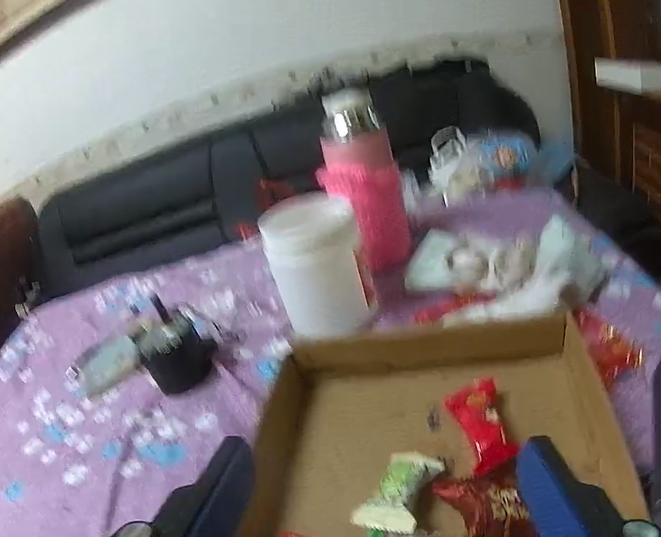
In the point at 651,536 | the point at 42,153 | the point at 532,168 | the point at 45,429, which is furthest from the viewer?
the point at 42,153

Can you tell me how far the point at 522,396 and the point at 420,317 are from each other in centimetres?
13.3

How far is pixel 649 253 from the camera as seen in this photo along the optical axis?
2.883ft

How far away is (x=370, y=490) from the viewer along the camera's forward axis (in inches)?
9.32

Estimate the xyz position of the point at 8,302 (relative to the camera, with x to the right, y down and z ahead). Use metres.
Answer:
(-1.240, 0.081, 1.363)

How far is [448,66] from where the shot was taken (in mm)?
1367

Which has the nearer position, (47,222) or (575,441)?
(575,441)

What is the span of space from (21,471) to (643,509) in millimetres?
508

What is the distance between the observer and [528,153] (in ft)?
3.333

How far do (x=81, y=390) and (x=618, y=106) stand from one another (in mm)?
1401

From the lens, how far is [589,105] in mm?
1237

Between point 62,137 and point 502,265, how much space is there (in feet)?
6.039

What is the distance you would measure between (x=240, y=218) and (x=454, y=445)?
123.2cm

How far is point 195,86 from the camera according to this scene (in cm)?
150.9

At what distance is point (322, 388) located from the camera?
325 millimetres

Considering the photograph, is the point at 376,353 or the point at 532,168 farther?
the point at 532,168

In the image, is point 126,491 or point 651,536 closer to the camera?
point 651,536

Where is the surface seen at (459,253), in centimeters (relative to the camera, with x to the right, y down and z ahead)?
(11.2, -1.5, 37.7)

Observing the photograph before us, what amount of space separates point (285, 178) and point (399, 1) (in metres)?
0.775

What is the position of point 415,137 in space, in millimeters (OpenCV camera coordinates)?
(262, -426, 1371)

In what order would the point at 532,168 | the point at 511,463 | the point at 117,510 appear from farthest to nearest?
the point at 532,168 → the point at 117,510 → the point at 511,463

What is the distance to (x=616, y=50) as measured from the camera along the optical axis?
37.39 inches

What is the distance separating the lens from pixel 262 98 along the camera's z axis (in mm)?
1530
